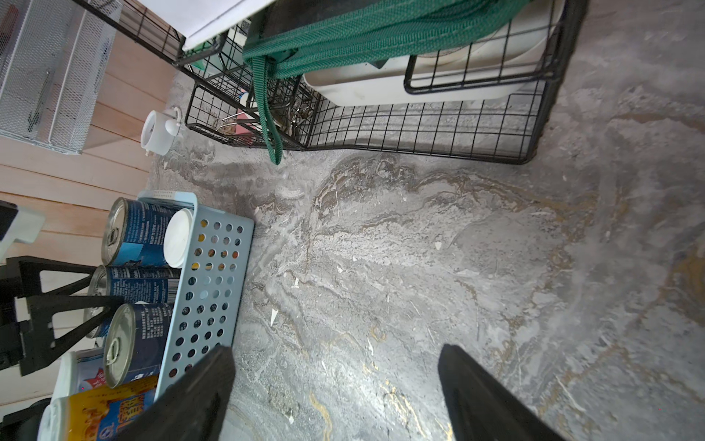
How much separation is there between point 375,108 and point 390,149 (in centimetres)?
5.2

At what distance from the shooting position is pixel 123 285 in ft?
1.00

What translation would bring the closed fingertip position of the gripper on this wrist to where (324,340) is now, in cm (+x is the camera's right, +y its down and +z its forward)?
(-1.4, 6.2, 14.7)

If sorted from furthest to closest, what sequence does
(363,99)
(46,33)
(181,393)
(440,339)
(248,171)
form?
(46,33) → (248,171) → (363,99) → (440,339) → (181,393)

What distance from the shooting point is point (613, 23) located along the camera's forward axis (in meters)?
0.15

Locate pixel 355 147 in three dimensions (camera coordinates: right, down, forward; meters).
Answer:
(0.016, -0.063, 0.241)

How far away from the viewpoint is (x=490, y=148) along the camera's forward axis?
184 mm

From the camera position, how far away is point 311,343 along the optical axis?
0.25 m

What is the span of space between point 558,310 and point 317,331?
0.635 feet

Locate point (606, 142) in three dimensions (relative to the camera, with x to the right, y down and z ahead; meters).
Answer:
(0.161, -0.042, 0.148)

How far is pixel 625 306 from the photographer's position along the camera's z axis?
5.23 inches

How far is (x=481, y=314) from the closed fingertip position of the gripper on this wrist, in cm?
12.4

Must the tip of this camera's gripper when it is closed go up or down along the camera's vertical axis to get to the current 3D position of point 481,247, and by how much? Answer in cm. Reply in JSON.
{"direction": "up", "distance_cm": 3.0}

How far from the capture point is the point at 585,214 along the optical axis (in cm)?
14.8

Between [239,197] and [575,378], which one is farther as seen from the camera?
[239,197]

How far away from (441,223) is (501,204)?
42 millimetres

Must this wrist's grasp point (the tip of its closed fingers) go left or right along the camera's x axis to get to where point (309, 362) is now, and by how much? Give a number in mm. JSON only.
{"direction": "left", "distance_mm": 30}

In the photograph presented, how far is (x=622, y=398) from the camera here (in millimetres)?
128

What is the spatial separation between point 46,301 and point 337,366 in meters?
0.30

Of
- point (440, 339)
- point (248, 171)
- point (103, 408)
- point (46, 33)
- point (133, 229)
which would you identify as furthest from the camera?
point (46, 33)

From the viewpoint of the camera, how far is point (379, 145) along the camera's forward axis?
24.2 cm

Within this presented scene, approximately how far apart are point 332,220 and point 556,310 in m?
0.19

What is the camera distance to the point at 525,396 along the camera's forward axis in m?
0.15

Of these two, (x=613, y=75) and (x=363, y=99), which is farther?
(x=363, y=99)

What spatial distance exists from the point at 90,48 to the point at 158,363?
0.70 m

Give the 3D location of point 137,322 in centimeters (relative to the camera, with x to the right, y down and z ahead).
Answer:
(-20.5, 10.0, 25.1)

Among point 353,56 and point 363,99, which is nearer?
point 353,56
